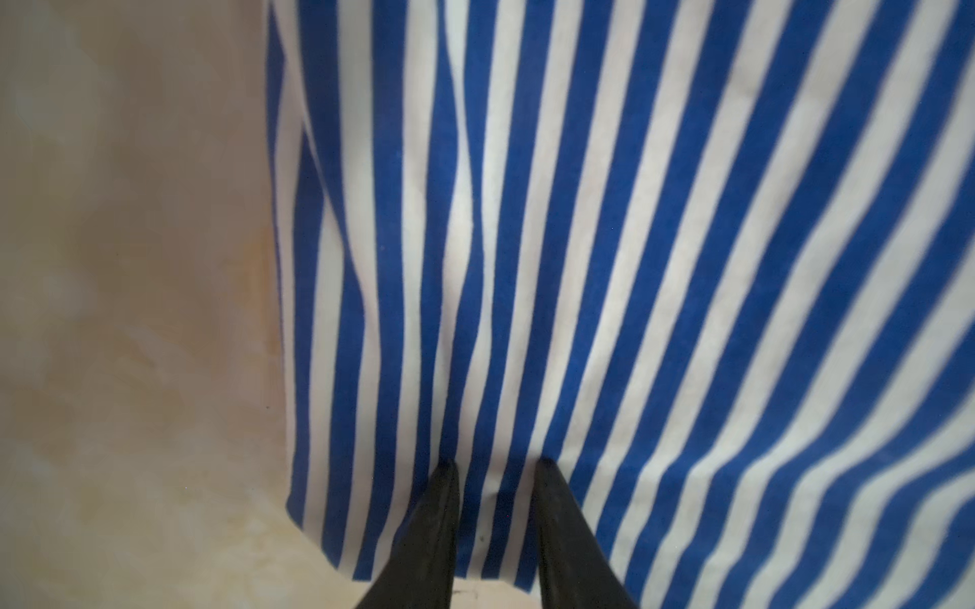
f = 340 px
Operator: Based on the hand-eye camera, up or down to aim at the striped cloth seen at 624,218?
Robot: up
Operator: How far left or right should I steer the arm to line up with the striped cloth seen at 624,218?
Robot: right by 2.9 centimetres
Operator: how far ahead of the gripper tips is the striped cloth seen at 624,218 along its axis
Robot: 0.8 centimetres
